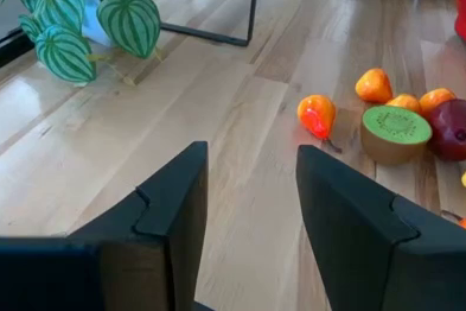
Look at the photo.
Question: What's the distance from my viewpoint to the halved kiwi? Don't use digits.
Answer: Two hundred eighty-three millimetres.

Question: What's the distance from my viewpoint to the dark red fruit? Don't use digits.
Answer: Two hundred eighty-six millimetres.

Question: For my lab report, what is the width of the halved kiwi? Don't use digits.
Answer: Fifty millimetres.

